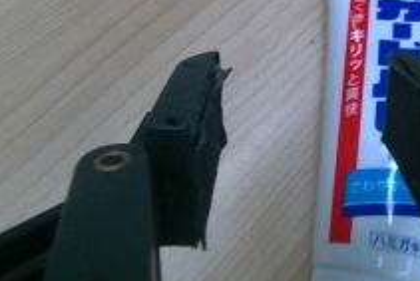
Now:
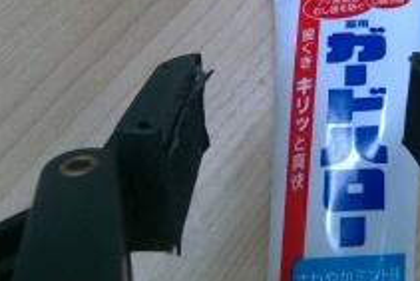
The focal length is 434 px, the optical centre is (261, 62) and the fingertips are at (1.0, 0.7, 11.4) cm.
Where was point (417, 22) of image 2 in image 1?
out of view
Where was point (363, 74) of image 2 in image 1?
[408, 31]
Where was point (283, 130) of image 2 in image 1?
[337, 72]
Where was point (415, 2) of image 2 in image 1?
out of view
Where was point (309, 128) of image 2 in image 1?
[362, 68]
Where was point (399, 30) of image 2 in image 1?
out of view
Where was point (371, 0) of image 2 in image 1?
out of view
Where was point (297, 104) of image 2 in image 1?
[351, 49]
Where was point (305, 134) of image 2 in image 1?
[358, 72]
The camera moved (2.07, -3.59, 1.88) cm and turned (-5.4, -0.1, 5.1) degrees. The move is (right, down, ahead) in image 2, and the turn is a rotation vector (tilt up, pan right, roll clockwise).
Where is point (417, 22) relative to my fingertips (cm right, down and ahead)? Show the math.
Same point in image 1: out of view, so can't triangulate
Estimated depth ≈ 15.5 cm
Right of the camera = (x - centre x) × depth / focal length = (417 - 261) × 15.5 / 434 = 5.6 cm
Down from the camera = (y - centre y) × depth / focal length = (22 - 62) × 15.5 / 434 = -1.4 cm
From the fingertips = (right, down, depth) - fingertips = (5.6, -1.4, 15.5) - (1.0, 0.7, 11.4) = (4.6, -2.1, 4.1) cm
Would closing now pinch that exact spot? no
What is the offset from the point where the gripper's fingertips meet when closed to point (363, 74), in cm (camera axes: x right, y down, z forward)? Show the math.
Same point in image 1: (408, 31)
Lens distortion: small
With the camera's turn undone = (408, 31) rotated by (5.4, 0.1, -5.1) degrees = (406, -24)
Disparity in y = -24 - 74 = -98 px
Pixels from centre = -24 - 62 = -86 px
Depth = (focal length × move down - pixels from centre × move ahead) / disparity = (434 × (-3.59) - (-86) × 1.88) / (-98) = (-1558.06 - (-161.68)) / (-98) = -1396.38 / (-98) = 14.2 cm
Right of the camera = (x - centre x) × depth / focal length = (363 - 261) × 14.2 / 434 = 3.3 cm
Down from the camera = (y - centre y) × depth / focal length = (74 - 62) × 14.2 / 434 = 0.4 cm
From the fingertips = (right, down, depth) - fingertips = (3.3, 0.4, 14.2) - (1.0, 0.7, 11.4) = (2.3, -0.3, 2.8) cm
Would closing now pinch that exact spot? no
